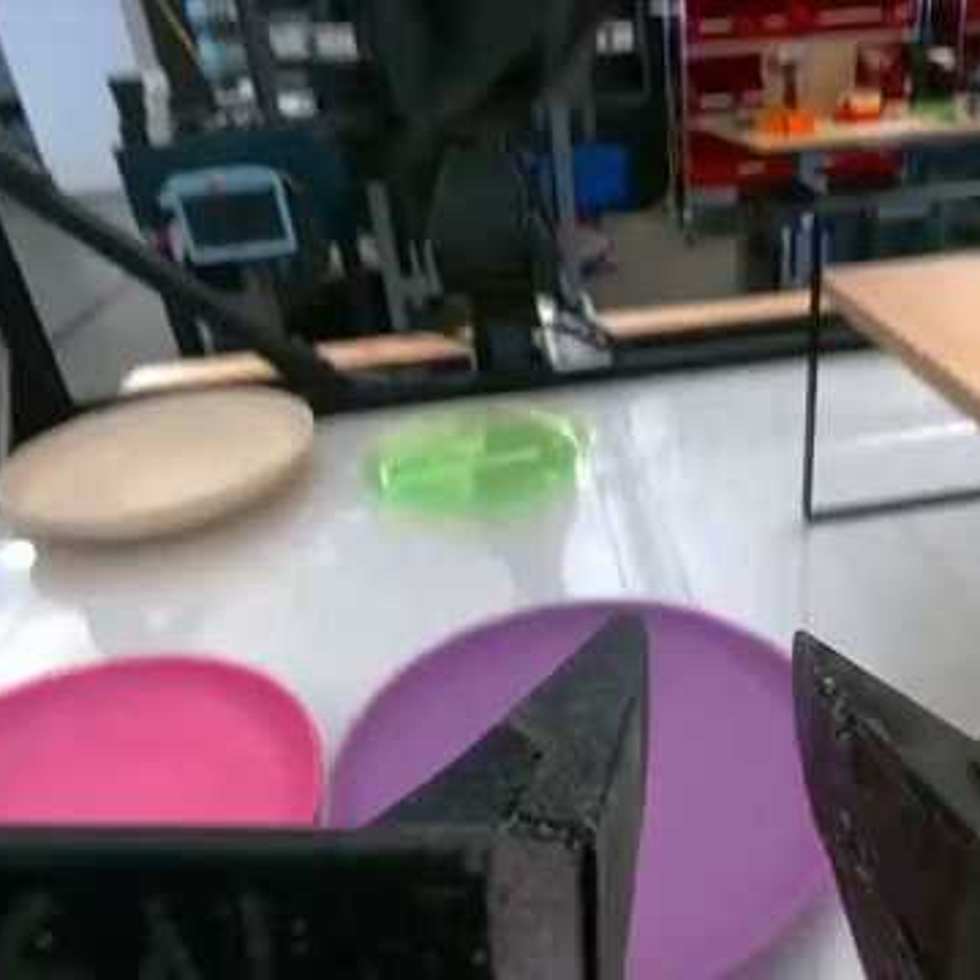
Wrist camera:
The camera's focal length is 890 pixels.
How much more forward travel do the fingers need to be level with the purple plate at pixel (736, 872)?
Approx. 135 mm

Is the pink plate at pixel (148, 739) inside 200 mm of the manipulator's finger tips?
No

In the wrist cam view, is the purple plate at pixel (736, 872) up or down from where the gripper points, and by how much?
165 mm down

How far sideways must you move the gripper to be aligned with the purple plate at pixel (736, 872)?
27 mm to the right

